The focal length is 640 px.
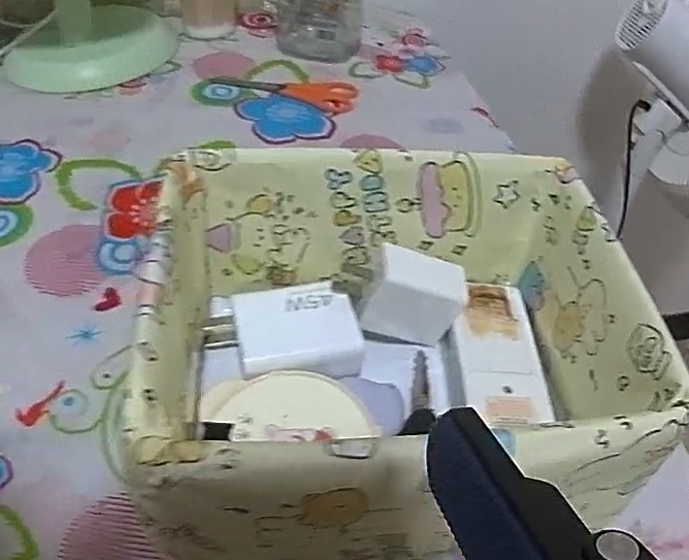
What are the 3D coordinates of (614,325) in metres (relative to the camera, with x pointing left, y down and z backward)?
(-0.114, 0.020, -0.249)

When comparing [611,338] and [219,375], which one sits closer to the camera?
[611,338]

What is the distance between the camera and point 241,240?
303 mm

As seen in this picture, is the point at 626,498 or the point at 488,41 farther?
the point at 488,41

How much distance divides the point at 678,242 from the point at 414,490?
3.798ft

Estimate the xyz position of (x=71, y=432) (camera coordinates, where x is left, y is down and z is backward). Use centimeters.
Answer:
(12.5, 7.4, -27.2)

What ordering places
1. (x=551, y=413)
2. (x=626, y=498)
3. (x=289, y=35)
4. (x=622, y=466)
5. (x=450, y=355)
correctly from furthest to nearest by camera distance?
(x=289, y=35) > (x=450, y=355) > (x=551, y=413) > (x=626, y=498) > (x=622, y=466)

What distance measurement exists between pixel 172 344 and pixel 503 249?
181mm

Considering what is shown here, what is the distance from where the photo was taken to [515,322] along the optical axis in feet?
1.038

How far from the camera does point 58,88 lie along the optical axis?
49.8 cm

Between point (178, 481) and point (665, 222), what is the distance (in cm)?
114.2

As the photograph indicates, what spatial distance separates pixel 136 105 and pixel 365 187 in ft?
0.932

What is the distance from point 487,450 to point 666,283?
51.18 inches

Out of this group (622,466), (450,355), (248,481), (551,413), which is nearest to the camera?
(248,481)

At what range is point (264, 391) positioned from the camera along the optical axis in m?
0.274

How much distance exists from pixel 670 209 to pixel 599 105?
343mm

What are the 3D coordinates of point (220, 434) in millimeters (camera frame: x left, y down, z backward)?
(51, 66, -260)

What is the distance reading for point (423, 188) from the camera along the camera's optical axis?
29.7 cm

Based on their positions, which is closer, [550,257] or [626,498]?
[626,498]

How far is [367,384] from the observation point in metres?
0.296

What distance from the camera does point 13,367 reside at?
11.51 inches

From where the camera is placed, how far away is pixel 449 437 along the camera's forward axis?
0.372 feet

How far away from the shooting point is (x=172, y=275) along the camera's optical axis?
0.760 feet
